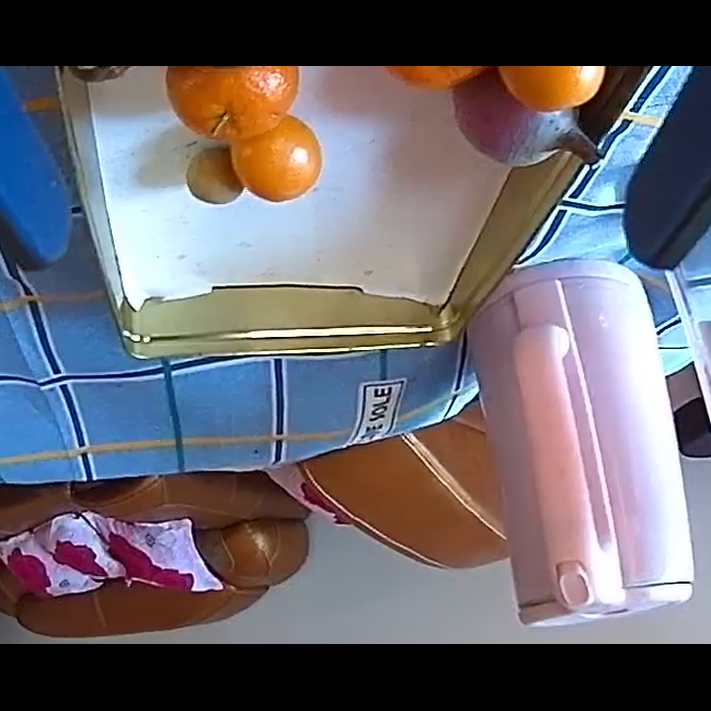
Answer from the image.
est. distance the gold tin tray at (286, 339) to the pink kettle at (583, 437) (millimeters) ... 183
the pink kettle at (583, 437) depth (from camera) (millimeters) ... 375
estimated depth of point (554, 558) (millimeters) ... 321
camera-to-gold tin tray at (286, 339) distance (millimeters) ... 391
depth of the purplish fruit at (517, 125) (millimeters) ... 232
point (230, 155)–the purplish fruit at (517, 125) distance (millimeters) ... 120
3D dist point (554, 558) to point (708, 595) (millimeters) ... 2169
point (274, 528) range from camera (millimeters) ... 2635
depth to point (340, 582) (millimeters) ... 2708
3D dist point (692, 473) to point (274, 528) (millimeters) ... 1645
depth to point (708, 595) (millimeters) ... 2019
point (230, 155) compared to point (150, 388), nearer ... point (230, 155)
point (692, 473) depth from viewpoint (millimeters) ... 2178
